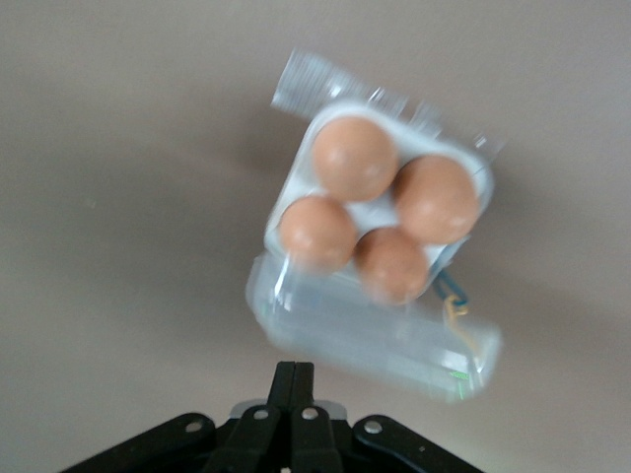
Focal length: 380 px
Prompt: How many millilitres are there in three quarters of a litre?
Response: 750 millilitres

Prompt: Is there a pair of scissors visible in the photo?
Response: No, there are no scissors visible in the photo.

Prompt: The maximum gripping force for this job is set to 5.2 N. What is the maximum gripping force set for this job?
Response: The maximum gripping force is set to 5.2 N.

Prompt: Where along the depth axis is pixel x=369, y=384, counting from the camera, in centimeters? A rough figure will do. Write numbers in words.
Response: Thirty-two centimetres

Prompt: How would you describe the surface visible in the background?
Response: A plain, greyish-beige surface

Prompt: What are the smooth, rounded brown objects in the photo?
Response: They are eggs.

